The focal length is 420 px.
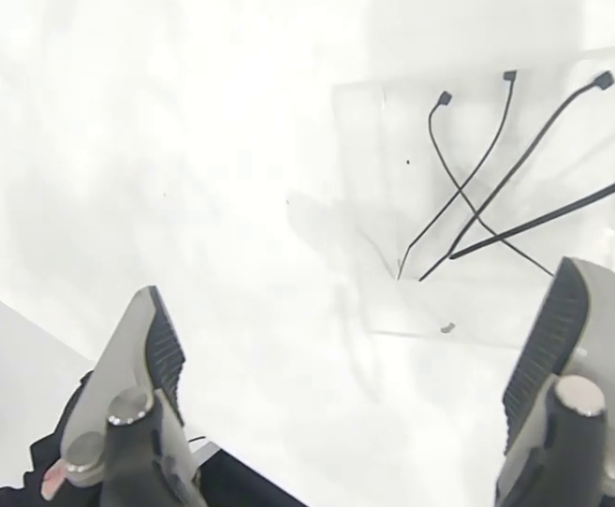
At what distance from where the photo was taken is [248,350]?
26.1 cm

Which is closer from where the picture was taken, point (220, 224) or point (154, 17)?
point (154, 17)

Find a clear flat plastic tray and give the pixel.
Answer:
[388, 178]

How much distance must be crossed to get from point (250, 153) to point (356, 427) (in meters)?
0.167

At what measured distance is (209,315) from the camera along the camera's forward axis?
26.6 cm

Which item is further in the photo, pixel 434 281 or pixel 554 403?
pixel 434 281

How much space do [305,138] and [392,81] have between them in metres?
0.045

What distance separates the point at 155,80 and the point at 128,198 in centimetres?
7.4

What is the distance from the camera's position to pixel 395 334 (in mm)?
205

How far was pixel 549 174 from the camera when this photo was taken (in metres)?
0.144

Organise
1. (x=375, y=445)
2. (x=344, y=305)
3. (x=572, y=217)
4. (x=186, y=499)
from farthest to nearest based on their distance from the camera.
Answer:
(x=375, y=445) → (x=344, y=305) → (x=572, y=217) → (x=186, y=499)

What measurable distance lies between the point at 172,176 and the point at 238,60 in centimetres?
7.5

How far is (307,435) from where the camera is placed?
0.882 ft

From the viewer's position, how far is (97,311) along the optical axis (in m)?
0.324

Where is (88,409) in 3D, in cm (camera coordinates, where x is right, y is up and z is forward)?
(-4.5, -3.3, 9.0)

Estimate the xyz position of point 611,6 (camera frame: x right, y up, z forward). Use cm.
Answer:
(9.2, 7.4, 11.9)

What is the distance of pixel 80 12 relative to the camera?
21.4cm

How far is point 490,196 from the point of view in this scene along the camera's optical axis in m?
0.157
